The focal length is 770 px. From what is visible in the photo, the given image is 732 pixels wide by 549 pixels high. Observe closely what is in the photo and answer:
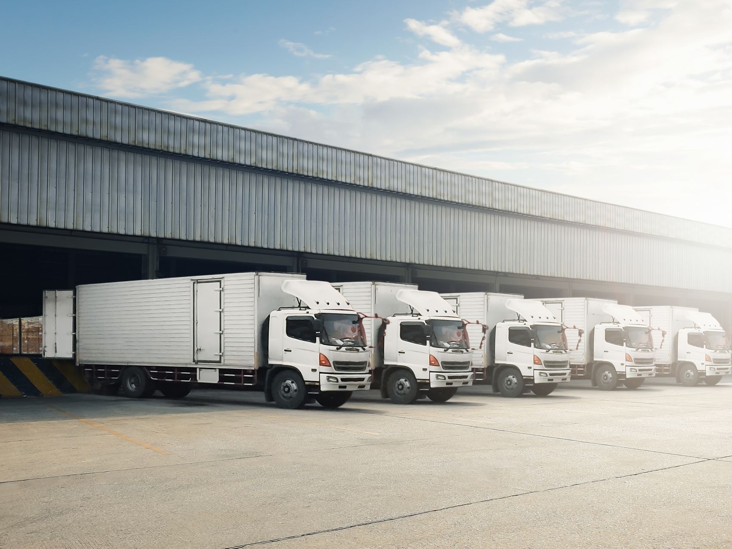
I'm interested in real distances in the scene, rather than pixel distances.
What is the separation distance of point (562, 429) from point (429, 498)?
22.5 ft

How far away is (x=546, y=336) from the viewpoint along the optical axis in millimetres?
23025

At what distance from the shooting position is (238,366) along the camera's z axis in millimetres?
18238

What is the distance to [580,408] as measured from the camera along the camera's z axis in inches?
729

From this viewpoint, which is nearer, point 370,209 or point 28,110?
point 28,110

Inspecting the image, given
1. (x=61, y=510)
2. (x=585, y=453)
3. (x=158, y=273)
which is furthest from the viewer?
(x=158, y=273)

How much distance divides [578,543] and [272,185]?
77.0 feet

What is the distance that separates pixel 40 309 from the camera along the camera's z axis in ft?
142

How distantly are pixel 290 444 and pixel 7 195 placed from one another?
14.8 metres

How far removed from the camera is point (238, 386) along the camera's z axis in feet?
60.6

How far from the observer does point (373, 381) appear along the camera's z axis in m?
20.7

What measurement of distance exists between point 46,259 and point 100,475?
1052 inches

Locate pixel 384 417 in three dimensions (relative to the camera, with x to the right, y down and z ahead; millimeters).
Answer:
(388, 2997, 16090)

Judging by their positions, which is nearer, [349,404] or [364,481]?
[364,481]

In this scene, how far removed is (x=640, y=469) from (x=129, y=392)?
50.8ft

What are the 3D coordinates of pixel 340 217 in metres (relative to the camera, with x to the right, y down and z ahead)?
(-1.02, -2.25, 30.41)

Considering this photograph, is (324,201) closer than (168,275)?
Yes

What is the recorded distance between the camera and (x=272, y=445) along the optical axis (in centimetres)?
1143

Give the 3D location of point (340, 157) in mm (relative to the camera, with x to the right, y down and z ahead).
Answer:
(-1018, -4652, 30473)

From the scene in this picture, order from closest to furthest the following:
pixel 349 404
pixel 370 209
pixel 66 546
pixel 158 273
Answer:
1. pixel 66 546
2. pixel 349 404
3. pixel 158 273
4. pixel 370 209

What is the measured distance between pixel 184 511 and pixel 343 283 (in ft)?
47.3

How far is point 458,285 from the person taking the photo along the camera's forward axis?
44.0m

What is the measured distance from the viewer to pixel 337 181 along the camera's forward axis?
30225 millimetres
